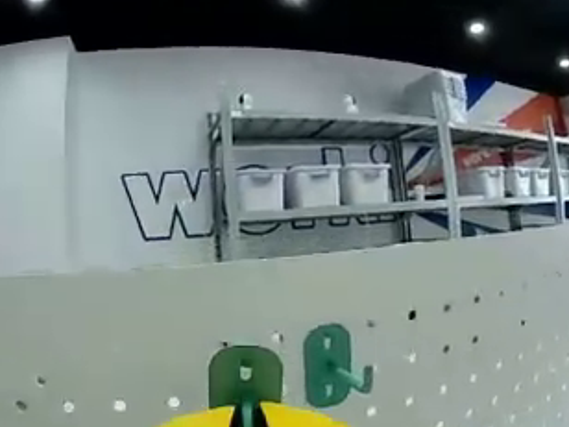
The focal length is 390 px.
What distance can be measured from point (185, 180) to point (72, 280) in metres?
2.487

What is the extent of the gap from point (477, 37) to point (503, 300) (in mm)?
3829

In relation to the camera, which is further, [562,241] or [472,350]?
[562,241]

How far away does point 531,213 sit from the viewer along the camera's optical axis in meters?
3.390

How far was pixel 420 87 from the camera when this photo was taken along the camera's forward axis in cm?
283.5

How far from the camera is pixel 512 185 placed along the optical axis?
2.778 metres

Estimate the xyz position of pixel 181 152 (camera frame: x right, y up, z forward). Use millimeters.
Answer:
(-691, 418, 2572)

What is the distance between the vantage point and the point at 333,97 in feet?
9.747

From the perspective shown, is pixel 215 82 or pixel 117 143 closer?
pixel 117 143

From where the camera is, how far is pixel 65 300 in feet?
0.497

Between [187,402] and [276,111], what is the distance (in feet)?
7.047

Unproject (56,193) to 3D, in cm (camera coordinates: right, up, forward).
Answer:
(-135.1, 12.9, 204.3)

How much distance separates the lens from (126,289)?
0.160 meters

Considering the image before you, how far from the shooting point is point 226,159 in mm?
1996

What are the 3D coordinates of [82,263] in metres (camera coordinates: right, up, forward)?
(-1.316, -0.325, 2.297)

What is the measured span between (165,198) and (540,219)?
11.324 ft

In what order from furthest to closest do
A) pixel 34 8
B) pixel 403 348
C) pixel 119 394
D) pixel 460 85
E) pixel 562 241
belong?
pixel 460 85
pixel 34 8
pixel 562 241
pixel 403 348
pixel 119 394

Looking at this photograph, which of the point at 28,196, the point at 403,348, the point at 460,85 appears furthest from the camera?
the point at 460,85

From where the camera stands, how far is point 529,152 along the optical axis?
3.527m

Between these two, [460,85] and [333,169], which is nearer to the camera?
[333,169]

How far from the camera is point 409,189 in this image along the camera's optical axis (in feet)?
9.806

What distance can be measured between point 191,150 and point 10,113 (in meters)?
1.269

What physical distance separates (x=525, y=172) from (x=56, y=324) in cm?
350.4
